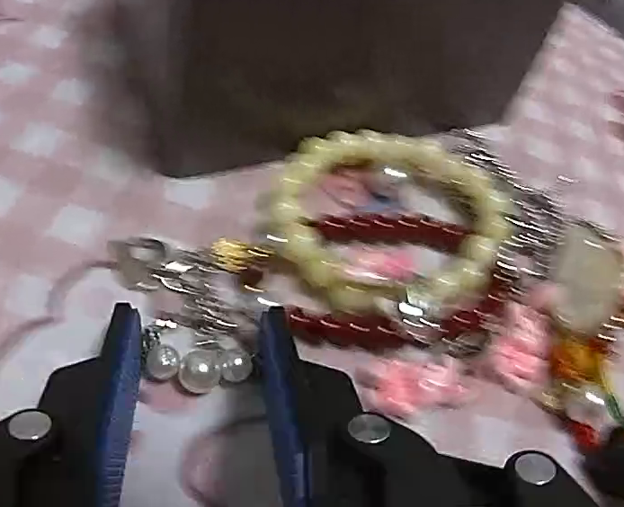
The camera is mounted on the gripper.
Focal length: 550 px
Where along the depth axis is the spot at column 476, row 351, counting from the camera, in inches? Close to 5.7 in.
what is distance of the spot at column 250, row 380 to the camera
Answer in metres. The depth is 0.125 m.
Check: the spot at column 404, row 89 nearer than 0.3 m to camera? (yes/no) Yes
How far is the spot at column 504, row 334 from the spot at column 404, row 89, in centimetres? About 7.6 cm.
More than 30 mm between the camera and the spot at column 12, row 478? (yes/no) Yes
